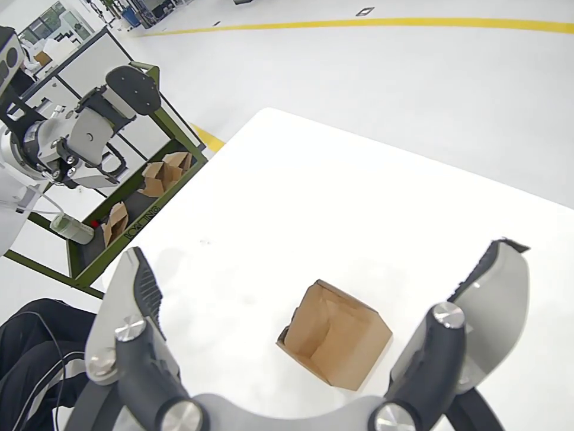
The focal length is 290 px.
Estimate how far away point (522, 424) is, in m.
0.246
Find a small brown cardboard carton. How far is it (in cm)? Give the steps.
Pixel: (119, 216)
Edge pixels: (105, 242), (125, 206)
Span in pixels = √((125 − 105)² + (242 − 206)²) = 41 px
Physical span ≈ 16.1 cm
Depth = focal length × physical span ÷ span in pixels = 290 × 16.1 ÷ 41 = 113.9 cm
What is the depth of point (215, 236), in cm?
57.3
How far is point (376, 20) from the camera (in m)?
2.149
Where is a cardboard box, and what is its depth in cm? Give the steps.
Pixel: (335, 335)
Edge pixels: (295, 312), (375, 361)
Span in pixels = √((375 − 295)² + (361 − 312)²) = 94 px
Physical span ≈ 10.6 cm
Depth = focal length × physical span ÷ span in pixels = 290 × 10.6 ÷ 94 = 32.7 cm
